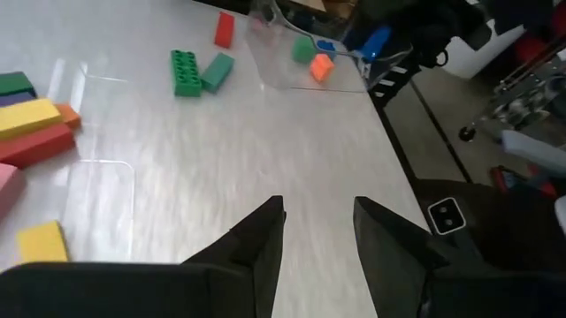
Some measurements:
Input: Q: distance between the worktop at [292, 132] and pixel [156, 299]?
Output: About 15.0in.
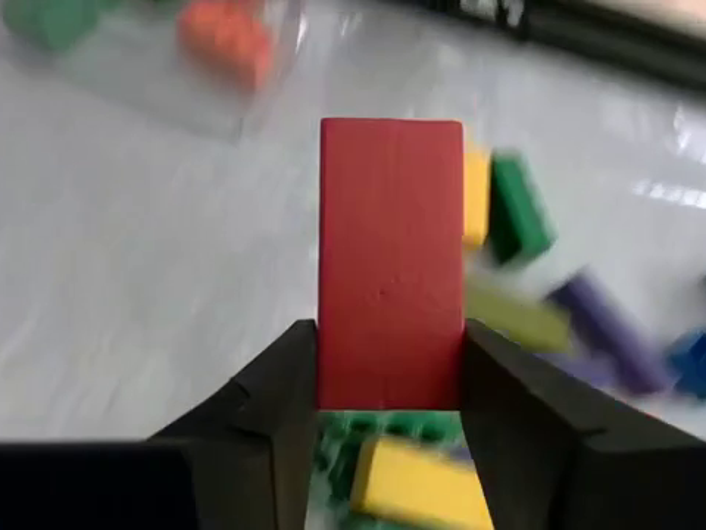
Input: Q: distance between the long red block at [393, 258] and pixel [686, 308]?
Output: About 12.1in.
